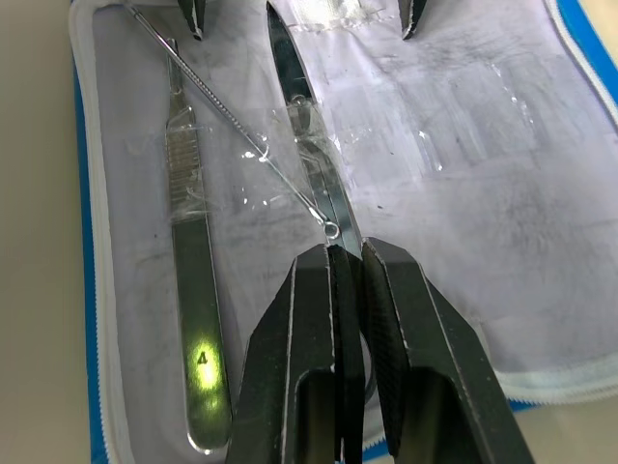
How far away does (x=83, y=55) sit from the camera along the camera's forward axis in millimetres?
139

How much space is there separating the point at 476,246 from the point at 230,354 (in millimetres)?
84

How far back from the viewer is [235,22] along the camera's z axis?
15.0 cm

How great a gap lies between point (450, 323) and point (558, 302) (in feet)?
0.24

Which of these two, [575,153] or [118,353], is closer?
[118,353]

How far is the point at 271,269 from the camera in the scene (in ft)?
0.38

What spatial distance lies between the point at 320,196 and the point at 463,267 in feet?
0.17

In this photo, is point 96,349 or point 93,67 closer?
point 96,349

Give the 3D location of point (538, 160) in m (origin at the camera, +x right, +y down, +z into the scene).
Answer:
(0.082, -0.025, 0.135)

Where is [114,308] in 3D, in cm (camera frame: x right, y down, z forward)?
(-5.8, 2.4, 11.1)

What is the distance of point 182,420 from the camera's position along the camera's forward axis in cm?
10.1

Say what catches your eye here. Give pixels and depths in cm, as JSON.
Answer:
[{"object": "scissors", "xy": [311, 156], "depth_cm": 12.8}, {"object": "scalpel handle", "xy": [193, 262], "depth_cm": 11.4}]

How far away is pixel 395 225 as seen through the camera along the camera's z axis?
122mm

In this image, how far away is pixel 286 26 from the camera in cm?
15.0

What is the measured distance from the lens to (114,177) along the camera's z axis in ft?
0.41

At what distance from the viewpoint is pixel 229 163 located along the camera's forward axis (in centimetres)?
12.6

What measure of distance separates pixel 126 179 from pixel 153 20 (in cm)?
6.9

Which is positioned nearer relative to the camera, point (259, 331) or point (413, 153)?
point (259, 331)
